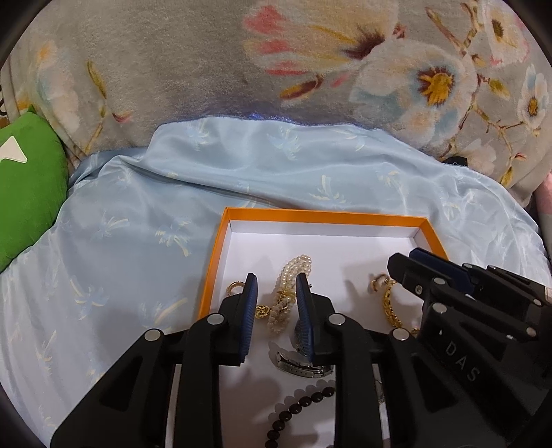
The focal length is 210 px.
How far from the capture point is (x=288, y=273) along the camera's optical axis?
166 millimetres

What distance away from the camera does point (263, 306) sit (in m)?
0.149

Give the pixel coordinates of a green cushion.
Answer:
[28, 186]

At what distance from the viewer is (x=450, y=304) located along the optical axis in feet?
0.214

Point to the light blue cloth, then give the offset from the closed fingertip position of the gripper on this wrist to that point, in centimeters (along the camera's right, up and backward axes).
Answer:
[138, 221], offset (-15.1, 3.8, -6.8)

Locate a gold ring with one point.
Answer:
[235,285]

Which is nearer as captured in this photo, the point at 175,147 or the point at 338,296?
the point at 338,296

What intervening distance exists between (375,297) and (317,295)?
0.302 feet

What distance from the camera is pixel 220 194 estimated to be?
22.0 centimetres

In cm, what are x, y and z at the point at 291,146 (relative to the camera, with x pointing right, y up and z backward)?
(1.7, 8.6, -22.6)

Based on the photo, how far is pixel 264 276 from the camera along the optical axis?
17.0cm

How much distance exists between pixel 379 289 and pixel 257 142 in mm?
196

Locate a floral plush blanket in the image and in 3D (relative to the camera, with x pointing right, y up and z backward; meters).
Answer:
[242,69], at (-0.041, 0.185, -0.204)

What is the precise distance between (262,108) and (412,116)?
21.8 cm

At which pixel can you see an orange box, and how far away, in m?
(216, 262), 0.151 m

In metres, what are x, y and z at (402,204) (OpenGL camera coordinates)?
(0.144, 0.022, -0.212)

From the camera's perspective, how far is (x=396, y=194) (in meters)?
0.216

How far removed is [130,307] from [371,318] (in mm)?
197

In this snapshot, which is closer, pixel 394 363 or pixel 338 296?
pixel 394 363

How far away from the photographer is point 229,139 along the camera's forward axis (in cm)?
22.1

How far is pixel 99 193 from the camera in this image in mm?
218

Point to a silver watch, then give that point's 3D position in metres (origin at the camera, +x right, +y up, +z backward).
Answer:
(304, 365), at (0.018, -0.091, -0.114)

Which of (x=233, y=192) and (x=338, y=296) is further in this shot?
(x=233, y=192)
